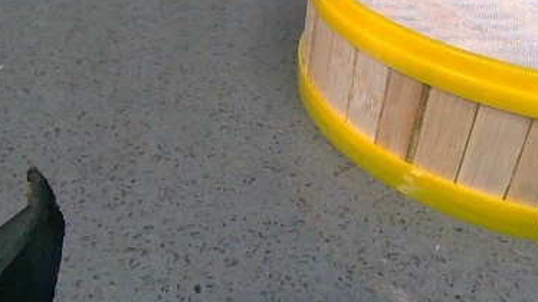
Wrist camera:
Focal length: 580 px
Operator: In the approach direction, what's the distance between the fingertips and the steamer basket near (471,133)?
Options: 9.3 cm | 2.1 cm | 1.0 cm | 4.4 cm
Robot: 9.3 cm
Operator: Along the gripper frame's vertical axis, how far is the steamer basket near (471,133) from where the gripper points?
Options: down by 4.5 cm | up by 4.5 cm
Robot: down by 4.5 cm
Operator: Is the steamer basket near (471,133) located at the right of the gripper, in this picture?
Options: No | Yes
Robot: Yes
